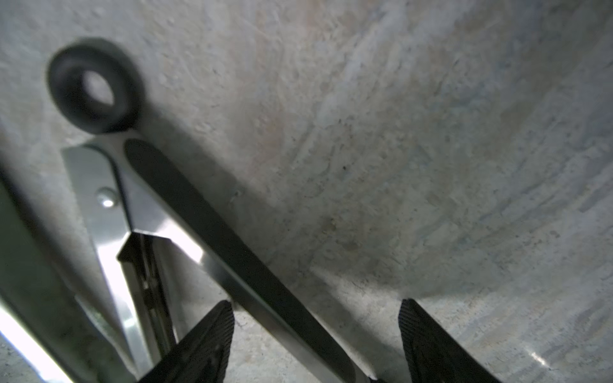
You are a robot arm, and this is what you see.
camera to the spot at <538, 185> distance pls
Roughly is fine. Use a full sentence.
The depth of the spot at <538, 185> is 88 millimetres.

Straight-line distance, the spot at <218, 71> to the spot at <81, 244>? Roughly is fine. Use a full sentence.
The straight-line distance between the spot at <218, 71> and the spot at <81, 244> is 86 millimetres.

How far is the spot at <293, 156> from where the picture was taken? Roughly is fine. Use a full sentence.
The estimated depth of the spot at <293, 156> from the camera is 79 millimetres.

